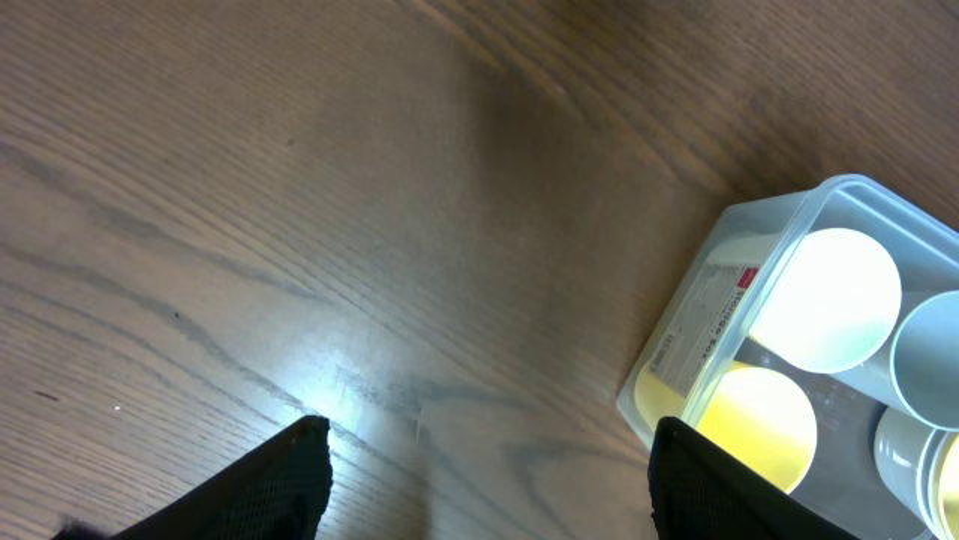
In gripper-forward terms, how far away is the white cup at x=907, y=377 from the tips? Use millimeters.
Roughly 142 millimetres.
Along the gripper's axis, how far is the yellow cup at x=757, y=422 ahead of the jaws? Use millimeters.
Roughly 124 millimetres.
Left or right of the claw is the container at x=721, y=294?
Right.
To center the gripper on the white cup at x=907, y=377, go left or right?
Right.
what sideways move puts the gripper in line with the yellow cup at x=757, y=422? Use millimeters.
Right 145 millimetres.
What's the along-axis gap between the gripper tips and the container at x=721, y=294? Use millimeters.
Roughly 165 millimetres.
